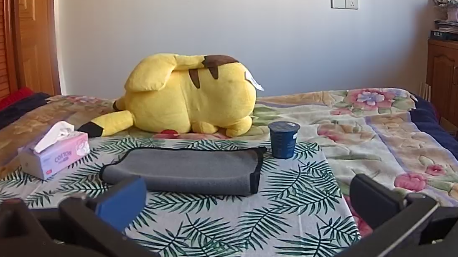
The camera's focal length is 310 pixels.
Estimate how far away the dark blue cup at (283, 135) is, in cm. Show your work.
Physical span: about 7.9 cm
Endpoints: (283, 121), (283, 158)
Span in the image = 158 - 121 = 37 px
Distance from the camera = focal length * physical span / span in the image = 310 * 7.9 / 37 = 66.2 cm
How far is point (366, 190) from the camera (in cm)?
11.1
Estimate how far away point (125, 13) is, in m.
1.799
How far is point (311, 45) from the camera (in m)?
1.796
